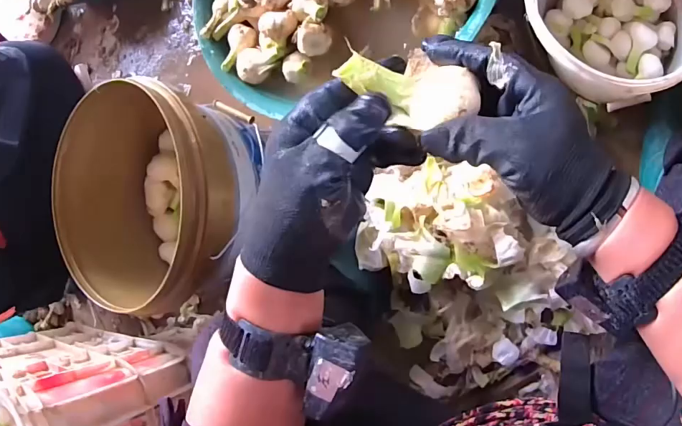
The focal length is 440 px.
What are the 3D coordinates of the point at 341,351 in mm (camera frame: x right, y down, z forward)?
(0, 88, 272)

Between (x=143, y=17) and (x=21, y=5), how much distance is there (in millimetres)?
427

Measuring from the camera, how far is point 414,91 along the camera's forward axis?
26.4cm

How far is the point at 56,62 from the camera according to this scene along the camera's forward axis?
0.693m

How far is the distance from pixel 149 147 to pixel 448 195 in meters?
0.475

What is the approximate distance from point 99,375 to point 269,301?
0.337m

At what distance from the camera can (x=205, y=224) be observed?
482 millimetres

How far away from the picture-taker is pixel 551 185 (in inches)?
8.51

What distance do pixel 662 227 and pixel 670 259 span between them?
19 mm

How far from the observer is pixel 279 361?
0.287 meters

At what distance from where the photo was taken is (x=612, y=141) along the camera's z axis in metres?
0.611

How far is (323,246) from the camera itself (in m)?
0.283

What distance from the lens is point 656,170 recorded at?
1.635 ft

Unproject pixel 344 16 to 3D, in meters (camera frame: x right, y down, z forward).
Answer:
(0.003, -0.302, 0.634)

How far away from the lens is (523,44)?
66.3 centimetres

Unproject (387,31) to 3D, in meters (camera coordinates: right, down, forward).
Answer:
(0.068, -0.270, 0.619)
